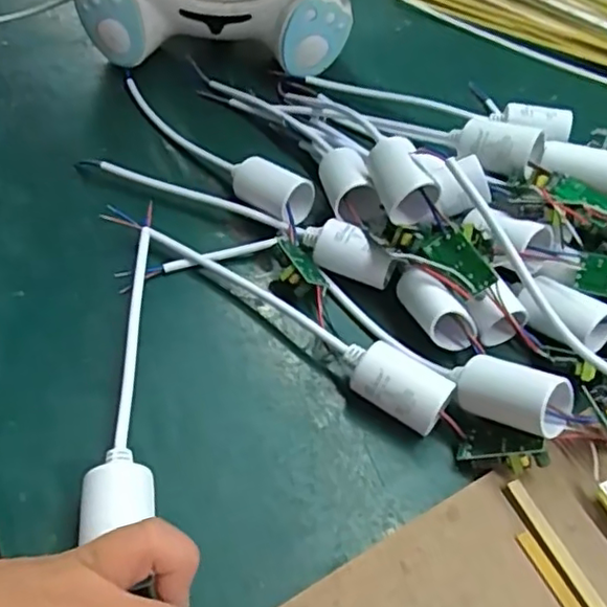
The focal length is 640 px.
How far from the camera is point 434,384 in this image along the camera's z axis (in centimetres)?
29.1

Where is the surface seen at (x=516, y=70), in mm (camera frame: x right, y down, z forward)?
(168, -184, 509)

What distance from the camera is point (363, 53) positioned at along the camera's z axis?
0.532 meters

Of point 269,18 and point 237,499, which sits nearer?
point 237,499

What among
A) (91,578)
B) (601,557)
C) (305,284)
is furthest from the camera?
(305,284)

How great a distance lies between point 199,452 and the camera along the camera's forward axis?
0.951 ft

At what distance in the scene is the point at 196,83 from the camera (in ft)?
1.582

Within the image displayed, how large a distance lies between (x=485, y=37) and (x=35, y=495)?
490 millimetres

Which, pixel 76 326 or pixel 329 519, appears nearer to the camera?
pixel 329 519

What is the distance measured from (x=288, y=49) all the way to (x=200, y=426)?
29.0 cm

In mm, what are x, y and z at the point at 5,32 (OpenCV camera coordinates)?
(-229, -208, 496)

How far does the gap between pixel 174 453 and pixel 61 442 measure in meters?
0.050

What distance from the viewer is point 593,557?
272 mm

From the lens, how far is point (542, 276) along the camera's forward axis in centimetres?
34.3

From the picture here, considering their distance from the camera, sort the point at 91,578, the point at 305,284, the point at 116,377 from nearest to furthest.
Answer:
the point at 91,578 → the point at 116,377 → the point at 305,284

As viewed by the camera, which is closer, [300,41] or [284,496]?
[284,496]

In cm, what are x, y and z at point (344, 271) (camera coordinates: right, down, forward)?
(2.3, -1.7, 35.3)

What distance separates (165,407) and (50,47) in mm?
341

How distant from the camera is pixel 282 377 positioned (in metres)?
0.323

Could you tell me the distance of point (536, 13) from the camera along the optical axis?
0.562 meters

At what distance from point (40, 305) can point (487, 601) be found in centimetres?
25.6

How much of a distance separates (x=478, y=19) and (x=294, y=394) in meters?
0.411

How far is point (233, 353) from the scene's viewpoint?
330 millimetres
